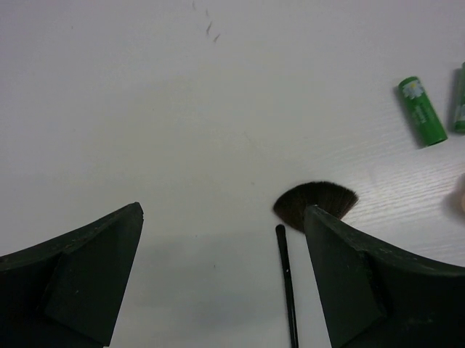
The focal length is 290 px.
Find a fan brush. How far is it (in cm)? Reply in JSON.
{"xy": [336, 199], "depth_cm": 27.4}
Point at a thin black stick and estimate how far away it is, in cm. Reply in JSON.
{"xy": [280, 228], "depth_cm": 28.2}
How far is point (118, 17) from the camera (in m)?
0.37
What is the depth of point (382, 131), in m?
0.28
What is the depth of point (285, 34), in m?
0.32
